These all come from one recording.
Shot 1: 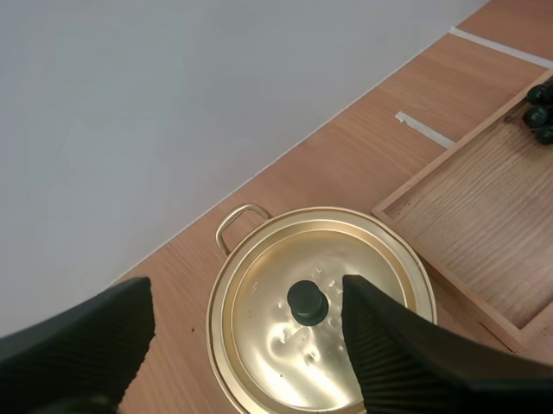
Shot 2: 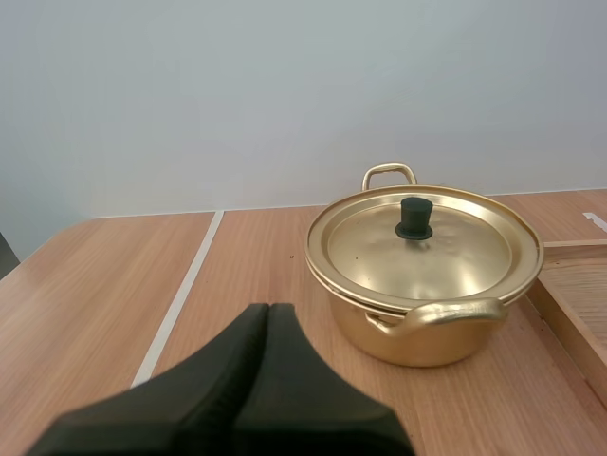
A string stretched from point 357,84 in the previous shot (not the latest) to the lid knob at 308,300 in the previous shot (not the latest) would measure 31.3 cm.
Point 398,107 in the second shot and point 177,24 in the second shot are 25.8 cm apart.
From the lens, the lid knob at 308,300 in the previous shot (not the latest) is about 22.5 cm away.
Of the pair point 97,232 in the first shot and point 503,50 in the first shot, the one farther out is point 503,50 in the first shot.
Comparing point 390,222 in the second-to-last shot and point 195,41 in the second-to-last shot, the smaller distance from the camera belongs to point 195,41 in the second-to-last shot.
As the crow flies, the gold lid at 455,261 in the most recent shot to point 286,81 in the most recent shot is 28.1 cm.
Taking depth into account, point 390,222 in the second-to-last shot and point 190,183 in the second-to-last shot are 21.7 cm apart.
